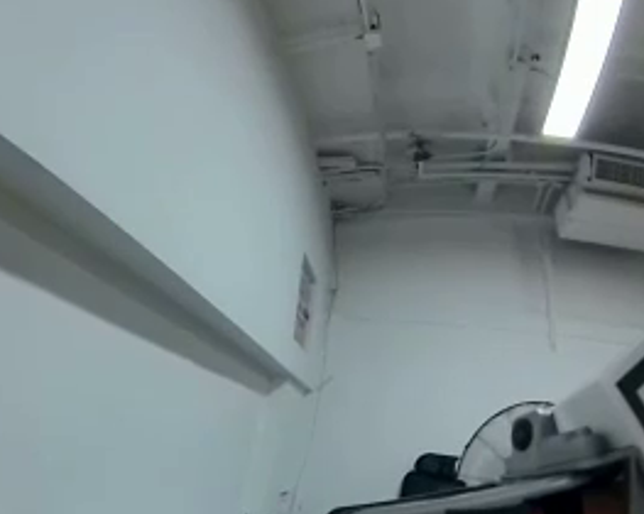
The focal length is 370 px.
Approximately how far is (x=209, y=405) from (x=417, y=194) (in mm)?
2920

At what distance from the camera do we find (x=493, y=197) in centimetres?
364.1

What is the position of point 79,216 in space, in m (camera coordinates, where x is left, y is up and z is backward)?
(0.518, 0.118, -0.718)

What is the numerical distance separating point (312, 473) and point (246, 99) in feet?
8.203

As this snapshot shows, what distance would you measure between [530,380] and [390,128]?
2.132 m

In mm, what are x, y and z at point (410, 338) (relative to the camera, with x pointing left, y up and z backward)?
(-726, -633, -3060)

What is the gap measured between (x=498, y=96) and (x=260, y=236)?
1.975 meters

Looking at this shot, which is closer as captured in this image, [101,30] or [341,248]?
[101,30]

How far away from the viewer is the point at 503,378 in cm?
284.4

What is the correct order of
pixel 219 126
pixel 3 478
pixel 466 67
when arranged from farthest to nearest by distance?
pixel 466 67, pixel 219 126, pixel 3 478

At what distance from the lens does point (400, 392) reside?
9.312ft

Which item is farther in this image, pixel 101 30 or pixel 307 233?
pixel 307 233

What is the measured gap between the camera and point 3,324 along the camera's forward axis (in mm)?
569

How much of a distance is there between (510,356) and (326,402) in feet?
4.950

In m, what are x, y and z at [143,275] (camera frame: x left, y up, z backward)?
(0.514, -0.035, -1.009)

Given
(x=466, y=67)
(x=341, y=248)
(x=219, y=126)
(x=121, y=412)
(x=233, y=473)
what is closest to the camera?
(x=121, y=412)

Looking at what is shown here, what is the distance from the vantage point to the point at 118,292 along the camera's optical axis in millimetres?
952

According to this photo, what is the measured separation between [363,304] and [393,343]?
417 millimetres

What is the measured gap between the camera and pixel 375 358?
118.09 inches

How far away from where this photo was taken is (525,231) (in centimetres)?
347.9

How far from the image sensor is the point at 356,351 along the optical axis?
3041 mm

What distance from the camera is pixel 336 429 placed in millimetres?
2709
